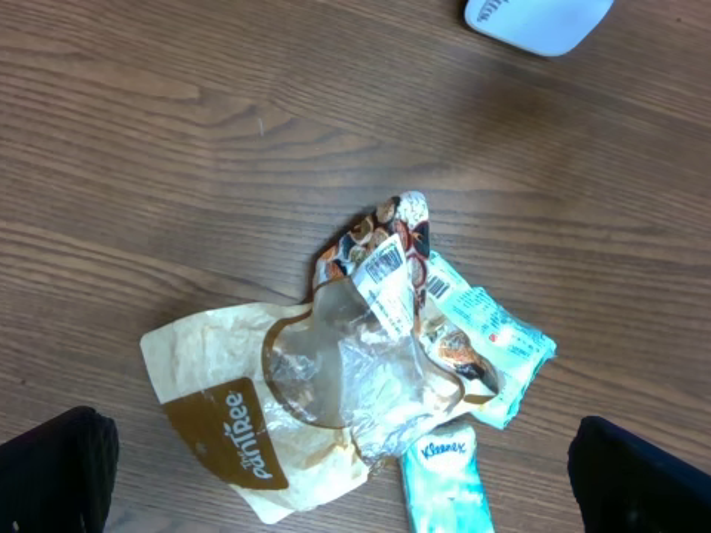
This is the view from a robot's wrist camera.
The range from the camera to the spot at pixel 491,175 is 36.4 cm.
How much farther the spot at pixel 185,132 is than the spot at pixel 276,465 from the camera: 5.5 cm.
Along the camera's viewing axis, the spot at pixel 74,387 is 30.1 cm out.
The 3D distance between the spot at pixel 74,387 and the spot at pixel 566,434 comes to 34.5 cm.
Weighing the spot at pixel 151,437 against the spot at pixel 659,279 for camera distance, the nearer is the spot at pixel 151,437.
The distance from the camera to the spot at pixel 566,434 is 36.0 cm.
